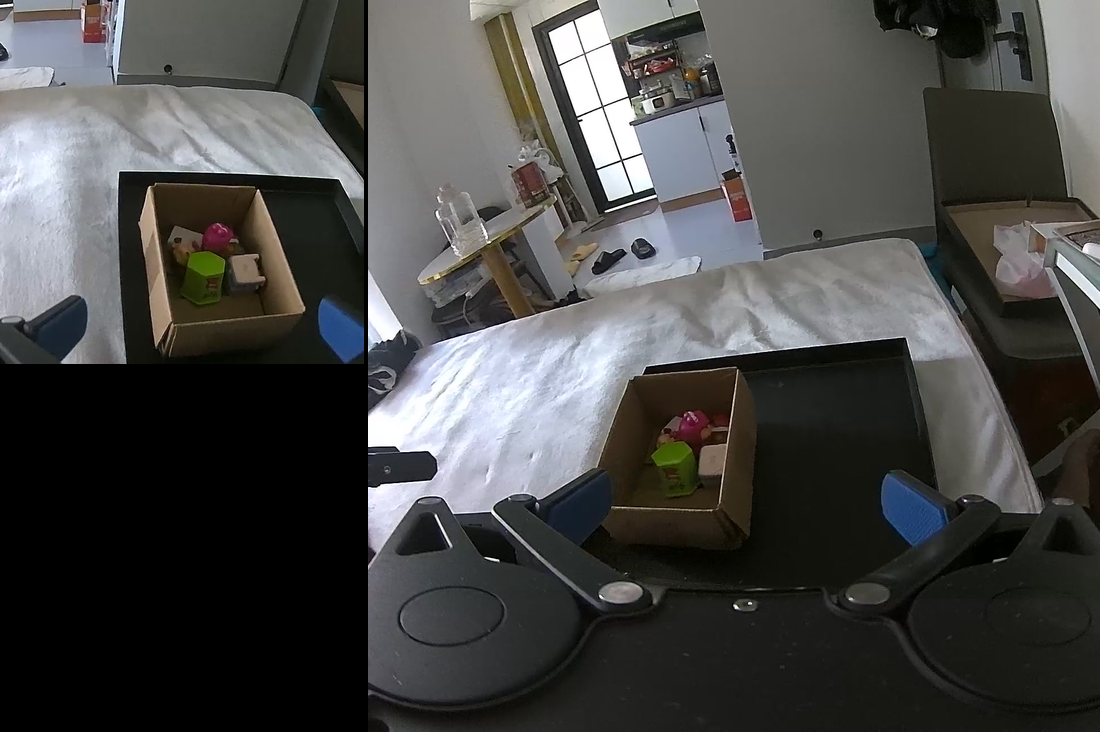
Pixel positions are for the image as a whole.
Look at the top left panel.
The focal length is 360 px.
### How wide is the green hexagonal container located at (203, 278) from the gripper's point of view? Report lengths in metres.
0.05 metres

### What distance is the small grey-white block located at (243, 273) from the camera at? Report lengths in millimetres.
459 millimetres

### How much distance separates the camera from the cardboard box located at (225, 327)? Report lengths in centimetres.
36 centimetres

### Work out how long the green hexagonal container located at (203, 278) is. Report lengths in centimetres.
7 centimetres

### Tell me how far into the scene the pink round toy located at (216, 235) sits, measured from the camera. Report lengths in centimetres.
47 centimetres

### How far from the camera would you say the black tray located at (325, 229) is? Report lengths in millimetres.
617 millimetres

